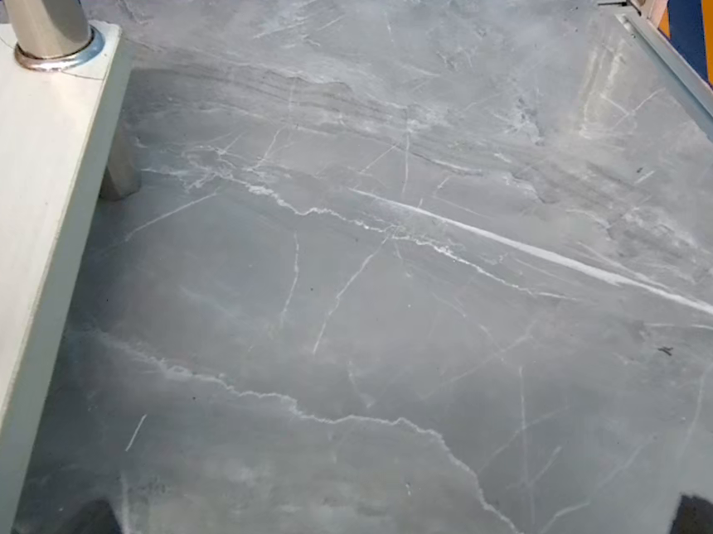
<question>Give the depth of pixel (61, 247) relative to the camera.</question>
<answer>6.3 inches</answer>
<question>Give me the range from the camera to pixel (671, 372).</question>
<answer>8.0 inches</answer>
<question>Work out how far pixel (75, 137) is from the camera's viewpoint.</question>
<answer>7.2 inches</answer>
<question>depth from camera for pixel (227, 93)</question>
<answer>12.0 inches</answer>
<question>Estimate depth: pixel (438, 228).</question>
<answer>9.7 inches</answer>
